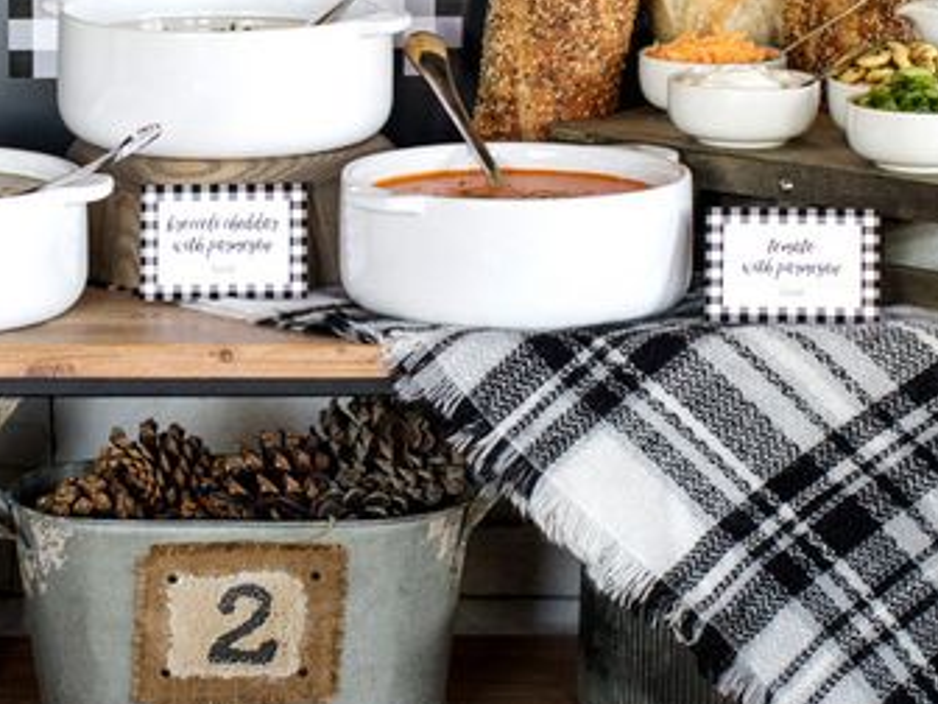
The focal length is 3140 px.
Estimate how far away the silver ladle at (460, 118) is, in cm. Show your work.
Edge pixels: (405, 38), (502, 179)
Physical size ~ 12.0 cm
Apparent size = sqrt((502 - 405)**2 + (179 - 38)**2) = 171 px
Distance from the camera = focal length * physical size / apparent size = 3140 * 12.0 / 171 = 220.4 cm
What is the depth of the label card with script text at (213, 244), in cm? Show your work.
Edge pixels: (136, 246), (310, 245)
Physical size ~ 12.1 cm
Apparent size = sqrt((310 - 136)**2 + (246 - 245)**2) = 174 px
Distance from the camera = focal length * physical size / apparent size = 3140 * 12.1 / 174 = 218.4 cm
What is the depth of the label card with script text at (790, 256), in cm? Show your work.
Edge pixels: (700, 265), (880, 265)
Physical size ~ 12.3 cm
Apparent size = 880 - 700 = 180 px
Distance from the camera = focal length * physical size / apparent size = 3140 * 12.3 / 180 = 214.6 cm
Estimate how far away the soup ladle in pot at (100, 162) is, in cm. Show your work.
Edge pixels: (51, 182), (163, 130)
Physical size ~ 8.5 cm
Apparent size = sqrt((163 - 51)**2 + (182 - 130)**2) = 123 px
Distance from the camera = focal length * physical size / apparent size = 3140 * 8.5 / 123 = 217.0 cm
